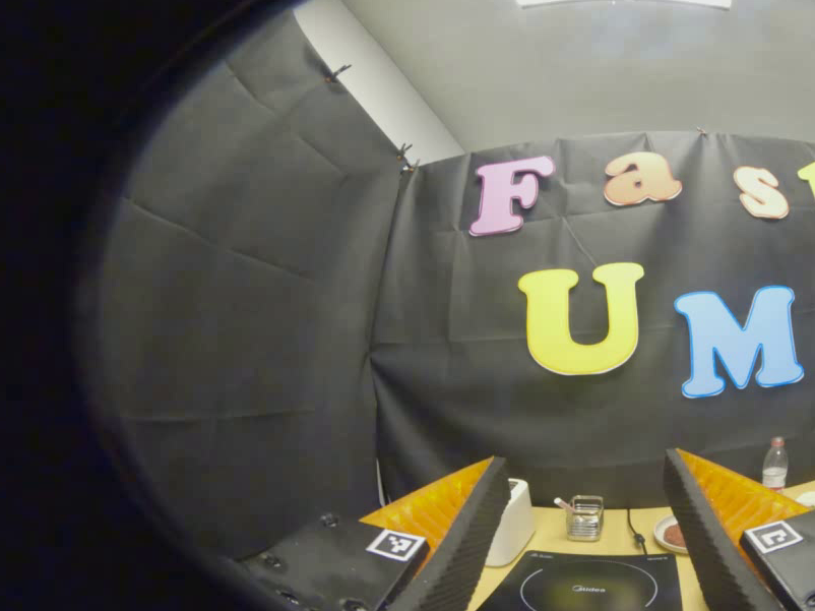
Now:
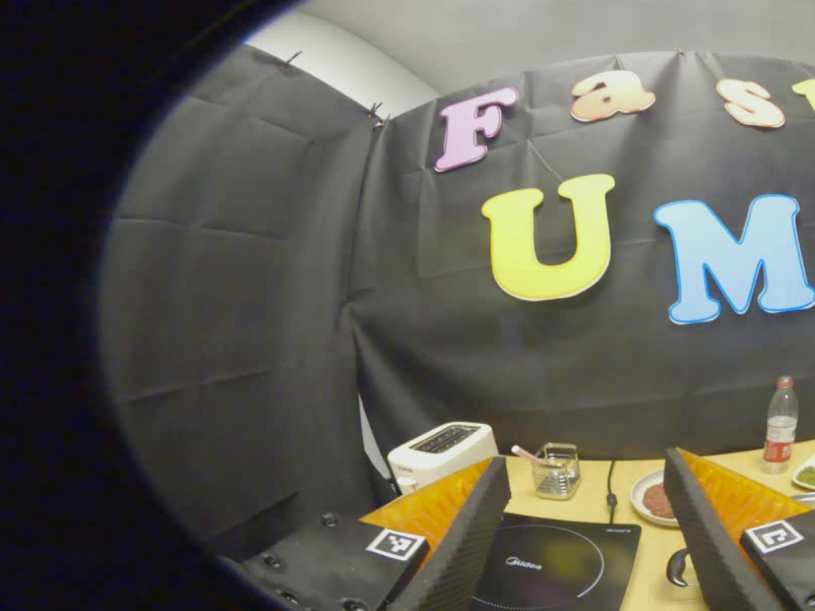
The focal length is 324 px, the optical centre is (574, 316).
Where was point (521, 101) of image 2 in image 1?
[557, 173]
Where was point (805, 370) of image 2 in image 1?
[792, 431]
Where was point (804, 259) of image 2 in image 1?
[795, 342]
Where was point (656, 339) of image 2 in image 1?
[670, 409]
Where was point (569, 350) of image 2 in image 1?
[594, 417]
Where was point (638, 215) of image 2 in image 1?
[661, 300]
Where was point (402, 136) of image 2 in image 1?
[434, 189]
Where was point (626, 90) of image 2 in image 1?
[656, 176]
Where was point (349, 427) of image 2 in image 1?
[364, 473]
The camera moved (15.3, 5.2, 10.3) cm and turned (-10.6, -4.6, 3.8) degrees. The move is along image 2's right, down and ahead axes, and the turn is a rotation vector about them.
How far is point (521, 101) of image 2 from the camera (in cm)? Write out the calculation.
In image 1: (557, 173)
Lens distortion: too large to triangulate
Depth by eye: about 86.3 cm
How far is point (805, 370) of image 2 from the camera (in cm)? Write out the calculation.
In image 1: (792, 431)
Lens distortion: too large to triangulate
Depth by eye: about 64.6 cm
